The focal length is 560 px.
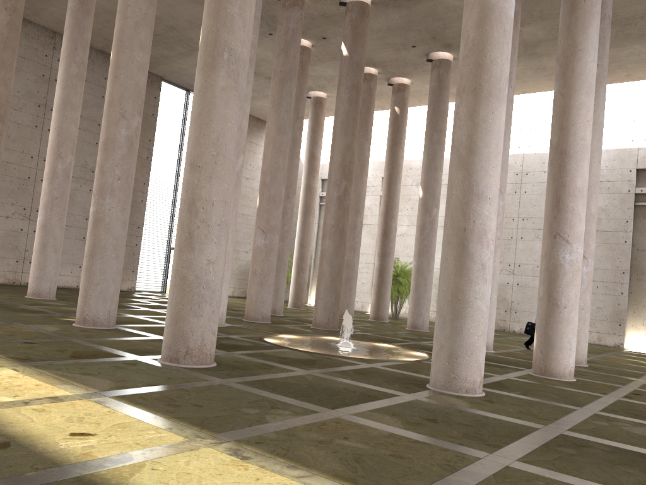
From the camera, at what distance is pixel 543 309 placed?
1142 cm

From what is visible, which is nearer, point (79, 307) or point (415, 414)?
point (415, 414)

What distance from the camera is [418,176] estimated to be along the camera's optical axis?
1141 inches

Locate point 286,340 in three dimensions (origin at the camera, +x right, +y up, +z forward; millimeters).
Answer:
(-853, -2267, 12931)

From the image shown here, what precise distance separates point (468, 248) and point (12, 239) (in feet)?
65.3

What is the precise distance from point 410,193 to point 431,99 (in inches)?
331

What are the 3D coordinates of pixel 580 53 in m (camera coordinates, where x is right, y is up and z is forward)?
(5.33, 3.89, 11.56)

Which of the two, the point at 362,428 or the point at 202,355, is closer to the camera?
the point at 362,428

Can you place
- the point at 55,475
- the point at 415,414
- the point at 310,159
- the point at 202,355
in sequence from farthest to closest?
the point at 310,159 → the point at 202,355 → the point at 415,414 → the point at 55,475

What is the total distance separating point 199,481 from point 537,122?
25.3 m

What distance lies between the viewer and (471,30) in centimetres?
879

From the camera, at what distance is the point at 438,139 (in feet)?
69.0

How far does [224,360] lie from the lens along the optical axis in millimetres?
9176

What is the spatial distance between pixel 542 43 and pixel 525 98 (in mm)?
6956

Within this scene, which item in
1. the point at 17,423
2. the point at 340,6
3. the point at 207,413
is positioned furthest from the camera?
the point at 340,6

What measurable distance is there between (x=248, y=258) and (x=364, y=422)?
27051mm

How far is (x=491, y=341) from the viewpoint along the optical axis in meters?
15.4

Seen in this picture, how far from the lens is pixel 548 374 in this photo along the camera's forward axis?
1118 cm

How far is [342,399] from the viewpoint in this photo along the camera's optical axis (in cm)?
708

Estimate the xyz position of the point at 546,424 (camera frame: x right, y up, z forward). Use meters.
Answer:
(2.73, -2.23, 6.86)

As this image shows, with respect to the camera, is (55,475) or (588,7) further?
(588,7)

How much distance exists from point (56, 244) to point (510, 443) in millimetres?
15593

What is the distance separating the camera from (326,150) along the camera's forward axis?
108 ft
